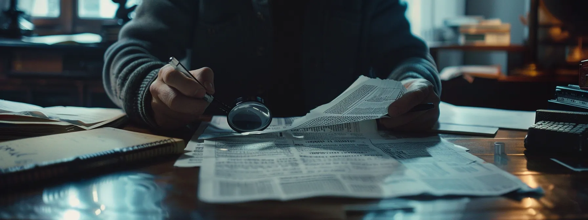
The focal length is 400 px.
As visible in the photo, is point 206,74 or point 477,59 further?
point 477,59

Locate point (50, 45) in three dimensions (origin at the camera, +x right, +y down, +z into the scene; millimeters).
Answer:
(-1104, -295, 1816)

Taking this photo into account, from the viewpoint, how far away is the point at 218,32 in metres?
1.15

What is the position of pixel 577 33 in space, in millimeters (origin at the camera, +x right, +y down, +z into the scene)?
(1477, -398, 2088)

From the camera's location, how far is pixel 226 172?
1.38 feet

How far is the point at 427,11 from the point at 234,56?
218 centimetres

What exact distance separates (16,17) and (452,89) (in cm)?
209

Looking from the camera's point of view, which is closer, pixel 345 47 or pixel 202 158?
pixel 202 158

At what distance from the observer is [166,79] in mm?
631

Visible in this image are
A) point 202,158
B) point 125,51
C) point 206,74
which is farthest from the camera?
point 125,51

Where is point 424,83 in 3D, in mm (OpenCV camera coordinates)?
(230, -46, 706)

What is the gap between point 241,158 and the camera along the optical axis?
48 centimetres

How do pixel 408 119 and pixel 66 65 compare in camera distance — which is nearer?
pixel 408 119

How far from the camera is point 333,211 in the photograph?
33 cm

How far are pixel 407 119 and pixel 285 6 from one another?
24.5 inches

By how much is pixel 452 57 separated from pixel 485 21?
0.60 m

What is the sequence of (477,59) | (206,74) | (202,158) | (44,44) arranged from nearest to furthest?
(202,158)
(206,74)
(44,44)
(477,59)

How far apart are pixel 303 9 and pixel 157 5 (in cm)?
41

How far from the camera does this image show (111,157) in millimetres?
442

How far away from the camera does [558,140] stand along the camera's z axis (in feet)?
1.79

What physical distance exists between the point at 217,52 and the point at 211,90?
1.80 feet

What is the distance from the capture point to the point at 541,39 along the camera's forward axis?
219 centimetres

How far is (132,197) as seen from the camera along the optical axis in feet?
1.19
